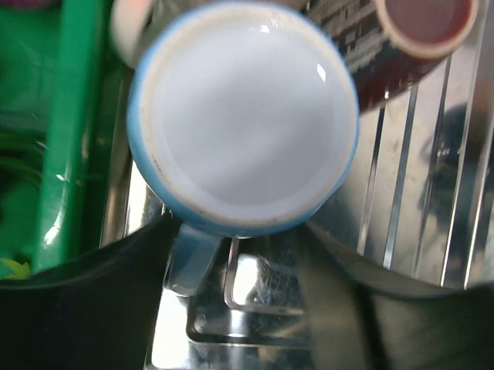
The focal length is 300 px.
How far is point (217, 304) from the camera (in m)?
0.190
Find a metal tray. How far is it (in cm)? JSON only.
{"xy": [411, 208], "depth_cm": 20.7}
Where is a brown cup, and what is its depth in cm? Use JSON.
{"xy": [391, 42], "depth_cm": 10.6}
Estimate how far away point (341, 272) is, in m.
0.081
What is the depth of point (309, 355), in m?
0.202
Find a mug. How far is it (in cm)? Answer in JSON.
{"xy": [242, 113], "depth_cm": 9.3}
